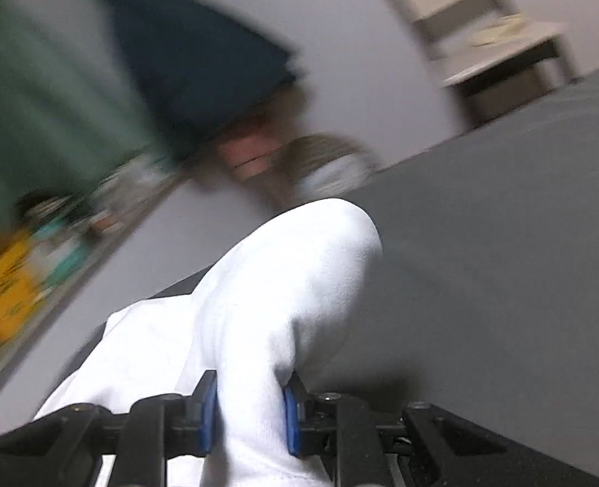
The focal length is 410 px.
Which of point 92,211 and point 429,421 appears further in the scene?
point 92,211

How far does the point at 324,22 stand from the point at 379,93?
0.36 meters

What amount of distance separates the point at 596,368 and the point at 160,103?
1355mm

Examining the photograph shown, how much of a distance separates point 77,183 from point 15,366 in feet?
2.90

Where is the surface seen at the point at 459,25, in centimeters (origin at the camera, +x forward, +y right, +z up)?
(135.2, 63.9, 85.2)

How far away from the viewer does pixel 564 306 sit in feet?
0.78

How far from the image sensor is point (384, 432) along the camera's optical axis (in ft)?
0.28

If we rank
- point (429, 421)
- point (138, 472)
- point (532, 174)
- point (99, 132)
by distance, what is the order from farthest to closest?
point (99, 132) → point (532, 174) → point (429, 421) → point (138, 472)

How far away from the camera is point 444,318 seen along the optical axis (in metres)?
0.30

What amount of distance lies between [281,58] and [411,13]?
53.1cm

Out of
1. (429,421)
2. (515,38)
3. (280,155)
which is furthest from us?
(280,155)

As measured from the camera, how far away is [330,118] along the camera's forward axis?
167.6 centimetres

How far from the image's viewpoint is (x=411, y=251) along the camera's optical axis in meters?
0.41

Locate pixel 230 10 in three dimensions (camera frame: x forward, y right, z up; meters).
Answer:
(1.481, -0.254, 0.970)

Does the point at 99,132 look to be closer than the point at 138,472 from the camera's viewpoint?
No

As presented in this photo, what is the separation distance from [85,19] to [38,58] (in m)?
0.41

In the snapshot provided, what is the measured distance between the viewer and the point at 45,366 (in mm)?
783

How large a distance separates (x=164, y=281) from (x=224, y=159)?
2.168 ft

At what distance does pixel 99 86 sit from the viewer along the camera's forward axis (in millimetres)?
1234

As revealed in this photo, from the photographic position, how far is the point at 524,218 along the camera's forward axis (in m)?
0.34

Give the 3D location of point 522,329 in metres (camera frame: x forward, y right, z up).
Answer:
(0.249, 0.156, -0.055)

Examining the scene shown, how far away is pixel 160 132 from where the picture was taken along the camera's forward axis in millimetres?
1310

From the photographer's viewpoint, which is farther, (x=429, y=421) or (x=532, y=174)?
(x=532, y=174)
